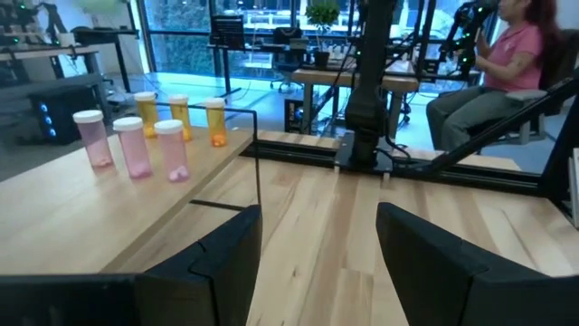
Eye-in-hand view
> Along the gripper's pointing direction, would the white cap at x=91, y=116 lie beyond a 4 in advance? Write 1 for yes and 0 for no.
1
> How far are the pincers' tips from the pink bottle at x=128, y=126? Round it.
0.27 m
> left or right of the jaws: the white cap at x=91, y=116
left
